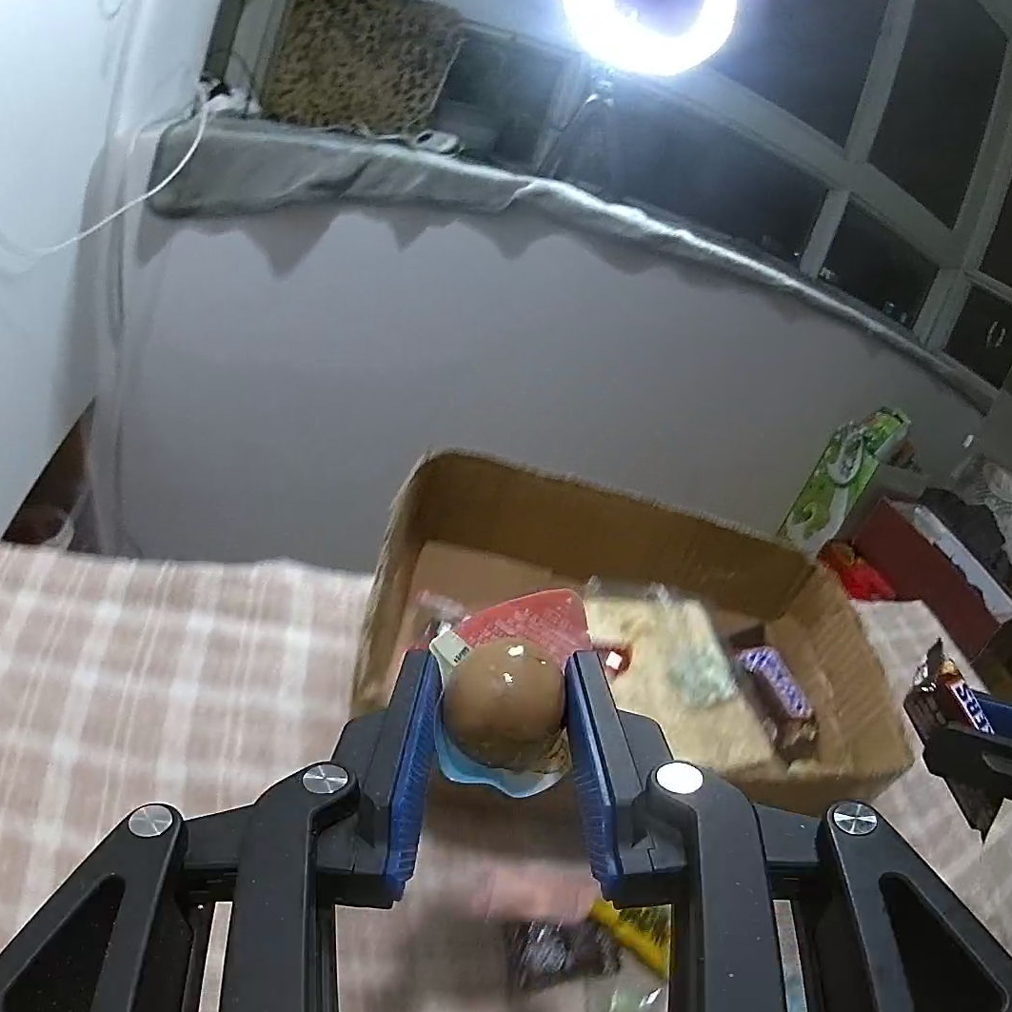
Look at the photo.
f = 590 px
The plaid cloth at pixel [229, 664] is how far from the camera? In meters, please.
0.237 meters.
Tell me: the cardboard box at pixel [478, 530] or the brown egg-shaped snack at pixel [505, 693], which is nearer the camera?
The brown egg-shaped snack.
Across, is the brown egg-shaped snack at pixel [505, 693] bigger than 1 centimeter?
Yes.
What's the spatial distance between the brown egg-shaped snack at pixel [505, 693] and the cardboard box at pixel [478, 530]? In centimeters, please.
22.7 centimeters.
